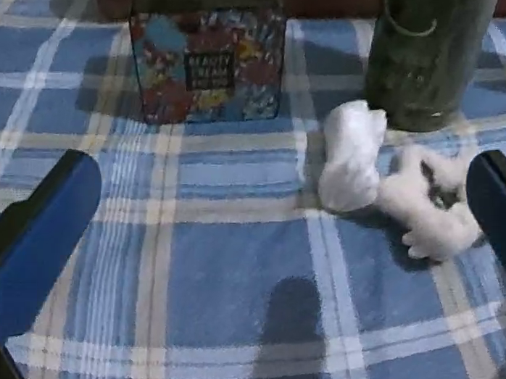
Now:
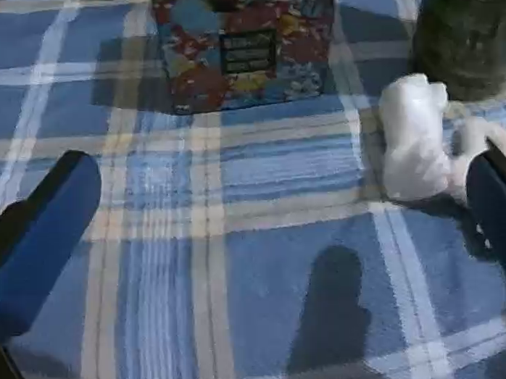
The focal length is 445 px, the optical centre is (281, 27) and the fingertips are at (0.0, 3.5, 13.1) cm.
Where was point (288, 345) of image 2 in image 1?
[215, 324]
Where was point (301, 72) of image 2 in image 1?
[258, 94]
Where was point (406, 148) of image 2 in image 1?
[339, 162]
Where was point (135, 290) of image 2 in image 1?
[90, 265]
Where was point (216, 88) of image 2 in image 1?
[181, 101]
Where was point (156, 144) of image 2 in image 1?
[126, 145]
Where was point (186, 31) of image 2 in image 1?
[156, 48]
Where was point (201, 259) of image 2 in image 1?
[151, 243]
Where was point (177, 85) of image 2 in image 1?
[148, 96]
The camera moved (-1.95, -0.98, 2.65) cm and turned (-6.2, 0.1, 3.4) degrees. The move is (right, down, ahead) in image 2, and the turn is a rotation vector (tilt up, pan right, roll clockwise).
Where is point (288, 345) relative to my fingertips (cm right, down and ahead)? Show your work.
Match in image 1: (215, 324)
Lens distortion: too large to triangulate
Depth: about 11.4 cm
Right of the camera: about 0.2 cm
Down from the camera: about 10.0 cm
From the fingertips = (right, down, depth) - fingertips = (0.2, 10.0, 11.4) - (0.0, 3.5, 13.1) = (0.2, 6.5, -1.7) cm
Is that point where the fingertips would close? no
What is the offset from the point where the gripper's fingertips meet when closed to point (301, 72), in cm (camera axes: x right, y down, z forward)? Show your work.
Match in image 1: (258, 94)
Lens distortion: small
With the camera's turn undone = (258, 94) rotated by (6.2, -0.1, -3.4) degrees = (260, 47)
Disparity in x = 260 - 301 = -41 px
Pixels from centre = 260 - 281 = -21 px
Depth = (focal length * move right - pixels from centre * move ahead) / disparity = (445 * (-1.95) - (-21) * 2.65) / (-41) = (-867.75 - (-55.65)) / (-41) = -812.1 / (-41) = 19.8 cm
Right of the camera = (x - centre x) * depth / focal length = (301 - 281) * 19.8 / 445 = 0.9 cm
Down from the camera = (y - centre y) * depth / focal length = (72 - 27) * 19.8 / 445 = 2.0 cm
From the fingertips = (right, down, depth) - fingertips = (0.9, 2.0, 19.8) - (0.0, 3.5, 13.1) = (0.9, -1.5, 6.7) cm
Is that point where the fingertips would close? no
